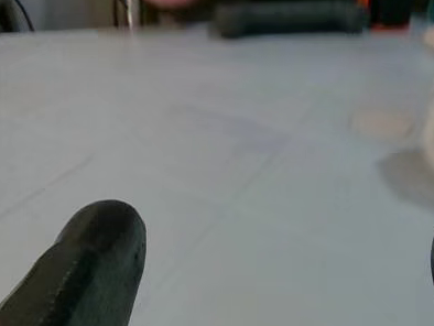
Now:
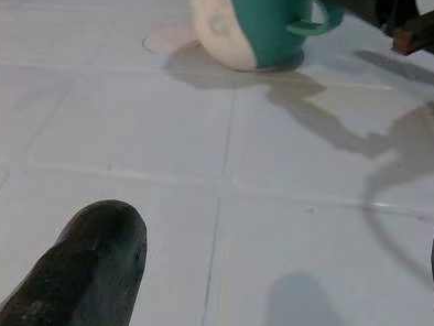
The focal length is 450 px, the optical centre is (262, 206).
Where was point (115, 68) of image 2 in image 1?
[319, 141]
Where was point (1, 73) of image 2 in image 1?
[218, 119]
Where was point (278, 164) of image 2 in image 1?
out of view
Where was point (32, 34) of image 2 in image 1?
[248, 92]
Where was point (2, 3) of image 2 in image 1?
[227, 60]
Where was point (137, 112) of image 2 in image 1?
[336, 189]
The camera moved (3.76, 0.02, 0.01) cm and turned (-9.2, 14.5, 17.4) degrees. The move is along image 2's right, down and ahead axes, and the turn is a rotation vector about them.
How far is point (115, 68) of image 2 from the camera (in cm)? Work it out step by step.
Match in image 1: (319, 141)
Lens distortion: small
Without the rotation = (319, 141) rotated by (9.2, -14.5, -17.4) degrees = (172, 68)
Disparity in x = 172 - 115 = 57 px
Pixels from centre = 172 - 262 = -90 px
Depth = (focal length * move right - pixels from centre * move ahead) / disparity = (450 * 3.76 - (-90) * 0.01) / 57 = (1692 - (-0.9)) / 57 = 1692.9 / 57 = 29.7 cm
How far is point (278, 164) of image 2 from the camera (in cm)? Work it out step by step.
Match in image 1: out of view, so can't triangulate
Estimated depth: about 21.1 cm
